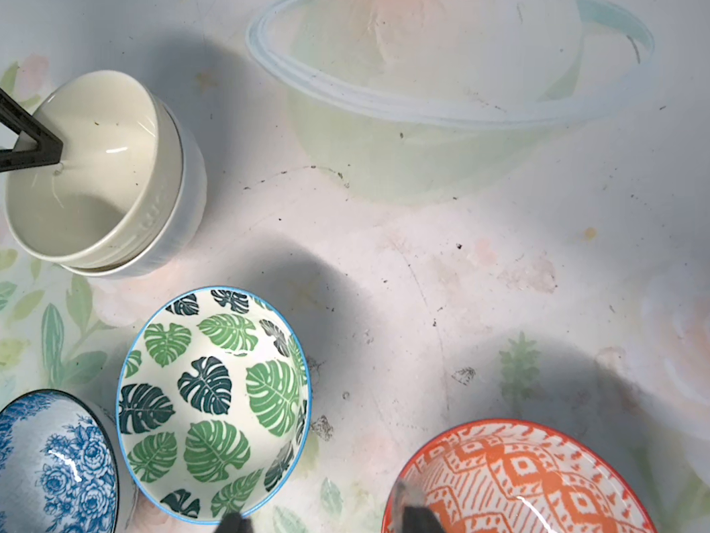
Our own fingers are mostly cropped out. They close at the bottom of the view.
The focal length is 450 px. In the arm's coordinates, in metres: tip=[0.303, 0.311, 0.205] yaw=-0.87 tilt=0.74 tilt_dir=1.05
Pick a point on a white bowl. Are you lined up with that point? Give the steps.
White bowl: at (87, 209)
Going straight down, the gripper lands at: (409, 431)
Gap right in the picture ~ -0.203 m
Gap up in the picture ~ 0.131 m
Picture right, in the arm's axes = (cos(yaw), sin(yaw)) = (cos(-0.87), sin(-0.87)) = (0.645, -0.764)
Picture up, in the arm's axes = (-sin(yaw), cos(yaw)) = (0.764, 0.645)
Move = gap right * picture right + gap up * picture up = -0.203 * (0.645, -0.764) + 0.131 * (0.764, 0.645) = (-0.031, 0.240) m
Target = tip + move = (0.303, 0.311) + (-0.031, 0.240) = (0.272, 0.551) m
Distance to move = sqrt((-0.031)**2 + 0.240**2) = 0.242 m
Lined up (within 0.02 m)? 0.242 >= 0.02, so no
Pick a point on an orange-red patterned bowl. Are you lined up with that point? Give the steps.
Orange-red patterned bowl: at (547, 525)
Going straight down, the gripper lands at: (409, 431)
Gap right in the picture ~ 0.070 m
Gap up in the picture ~ -0.039 m
Picture right, in the arm's axes = (cos(yaw), sin(yaw)) = (cos(-0.87), sin(-0.87)) = (0.645, -0.764)
Picture up, in the arm's axes = (-sin(yaw), cos(yaw)) = (0.764, 0.645)
Move = gap right * picture right + gap up * picture up = 0.070 * (0.645, -0.764) + (-0.039) * (0.764, 0.645) = (0.015, -0.079) m
Target = tip + move = (0.303, 0.311) + (0.015, -0.079) = (0.318, 0.232) m
Distance to move = sqrt(0.015**2 + (-0.079)**2) = 0.080 m
Lined up (within 0.02 m)? 0.080 >= 0.02, so no
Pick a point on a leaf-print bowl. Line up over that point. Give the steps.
Leaf-print bowl: at (212, 399)
Going straight down, the gripper lands at: (409, 431)
Gap right in the picture ~ -0.127 m
Gap up in the picture ~ 0.015 m
Picture right, in the arm's axes = (cos(yaw), sin(yaw)) = (cos(-0.87), sin(-0.87)) = (0.645, -0.764)
Picture up, in the arm's axes = (-sin(yaw), cos(yaw)) = (0.764, 0.645)
Move = gap right * picture right + gap up * picture up = -0.127 * (0.645, -0.764) + 0.015 * (0.764, 0.645) = (-0.070, 0.107) m
Target = tip + move = (0.303, 0.311) + (-0.070, 0.107) = (0.233, 0.418) m
Distance to move = sqrt((-0.070)**2 + 0.107**2) = 0.128 m
Lined up to begin with (within 0.02 m)? 0.128 >= 0.02, so no
